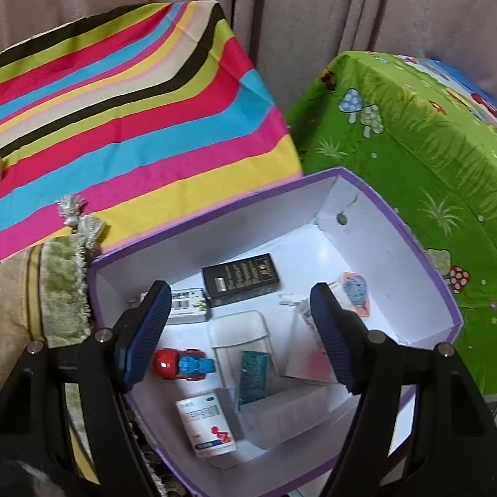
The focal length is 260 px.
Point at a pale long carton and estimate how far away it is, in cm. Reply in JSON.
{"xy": [287, 416], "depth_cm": 17.9}
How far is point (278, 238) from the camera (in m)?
0.35
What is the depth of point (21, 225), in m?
0.21
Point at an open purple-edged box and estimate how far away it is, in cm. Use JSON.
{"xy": [396, 224], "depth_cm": 25.0}
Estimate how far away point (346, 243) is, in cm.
33.1
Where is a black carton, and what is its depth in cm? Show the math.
Location: (241, 278)
Opposite edges: (204, 288), (277, 272)
Size in pixels = sqrt((277 - 204)**2 + (288 - 272)**2) = 75 px
Real size ~ 8.2 cm
Distance = focal length * real size / size in pixels = 260 * 8.2 / 75 = 28.4 cm
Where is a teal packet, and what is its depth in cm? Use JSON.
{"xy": [254, 374], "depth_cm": 22.1}
